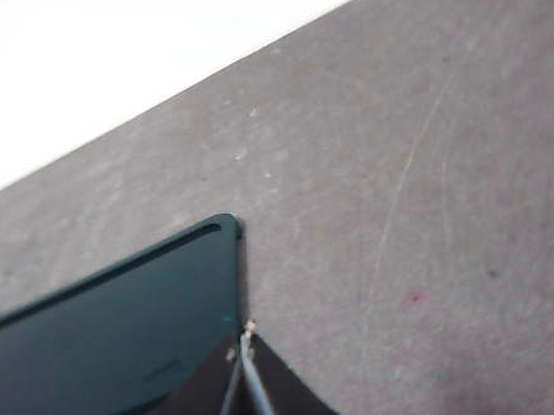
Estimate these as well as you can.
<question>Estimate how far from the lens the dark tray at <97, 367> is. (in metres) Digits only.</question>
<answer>0.346</answer>
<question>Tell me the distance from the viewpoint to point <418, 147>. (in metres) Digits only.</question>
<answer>0.390</answer>
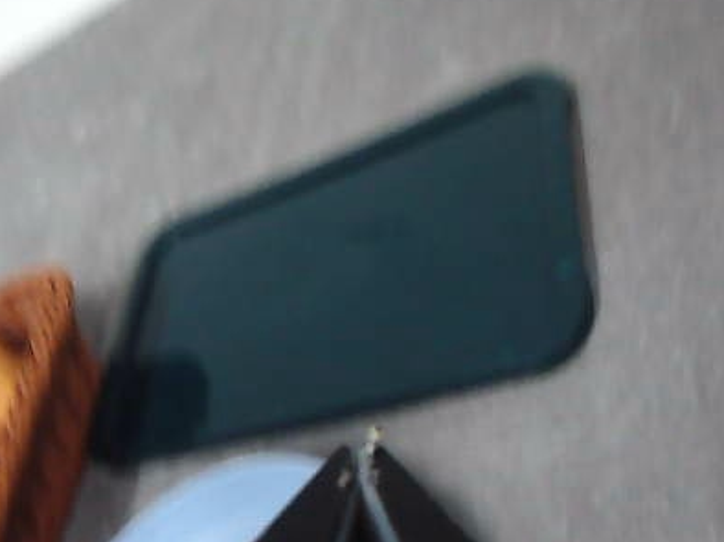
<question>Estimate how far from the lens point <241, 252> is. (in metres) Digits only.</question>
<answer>0.444</answer>
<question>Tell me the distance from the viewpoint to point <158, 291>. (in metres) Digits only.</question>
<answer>0.472</answer>
